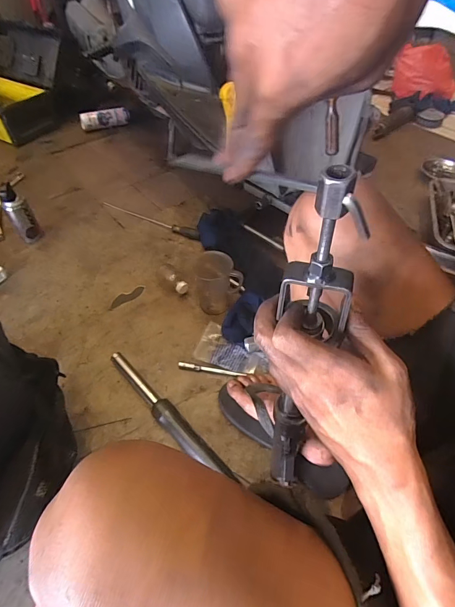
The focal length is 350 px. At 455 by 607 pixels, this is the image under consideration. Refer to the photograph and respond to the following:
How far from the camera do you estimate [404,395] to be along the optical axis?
0.23 m

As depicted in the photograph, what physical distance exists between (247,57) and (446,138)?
1826 mm

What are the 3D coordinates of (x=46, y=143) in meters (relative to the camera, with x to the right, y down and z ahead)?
(-0.822, -0.726, 1.587)

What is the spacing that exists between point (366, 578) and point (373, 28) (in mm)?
312

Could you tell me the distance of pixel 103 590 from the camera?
0.567 ft

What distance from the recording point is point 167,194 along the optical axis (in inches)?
48.88

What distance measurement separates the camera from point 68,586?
17.3 cm

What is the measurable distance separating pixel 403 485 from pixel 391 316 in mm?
178

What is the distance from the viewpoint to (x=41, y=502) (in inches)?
18.39

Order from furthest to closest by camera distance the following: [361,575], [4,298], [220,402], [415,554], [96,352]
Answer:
[4,298] > [96,352] > [220,402] > [361,575] > [415,554]

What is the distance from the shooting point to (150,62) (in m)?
1.04

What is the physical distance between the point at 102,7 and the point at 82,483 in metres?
1.93

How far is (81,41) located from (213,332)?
1.50 meters

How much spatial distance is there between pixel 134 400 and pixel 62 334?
0.27 m

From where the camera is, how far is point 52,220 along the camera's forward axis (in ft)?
3.71

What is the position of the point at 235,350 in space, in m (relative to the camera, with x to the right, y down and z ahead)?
(0.019, 0.104, 0.780)

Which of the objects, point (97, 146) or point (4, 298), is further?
point (97, 146)

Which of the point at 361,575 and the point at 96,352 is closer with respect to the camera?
the point at 361,575

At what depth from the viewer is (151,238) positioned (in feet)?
3.56

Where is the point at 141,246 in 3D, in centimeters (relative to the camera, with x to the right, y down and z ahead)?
(-26.0, -17.4, 106.3)

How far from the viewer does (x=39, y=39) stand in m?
1.77

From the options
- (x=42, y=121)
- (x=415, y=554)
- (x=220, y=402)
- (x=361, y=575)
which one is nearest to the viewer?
(x=415, y=554)

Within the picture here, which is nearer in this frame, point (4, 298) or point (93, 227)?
point (4, 298)
